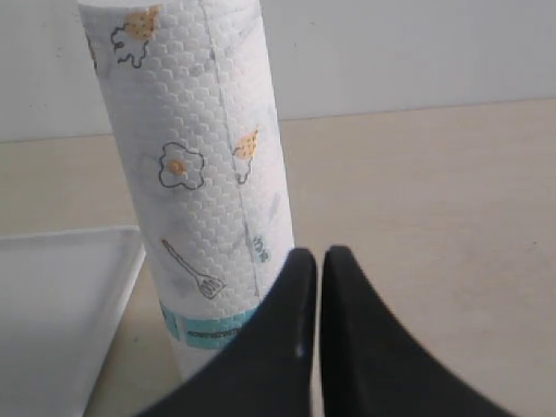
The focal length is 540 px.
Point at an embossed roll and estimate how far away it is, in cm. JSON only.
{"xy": [178, 44], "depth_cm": 22.2}
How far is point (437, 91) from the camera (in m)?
0.697
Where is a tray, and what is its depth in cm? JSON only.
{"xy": [52, 290], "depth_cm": 43.6}
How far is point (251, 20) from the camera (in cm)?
24.3
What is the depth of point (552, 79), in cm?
69.2
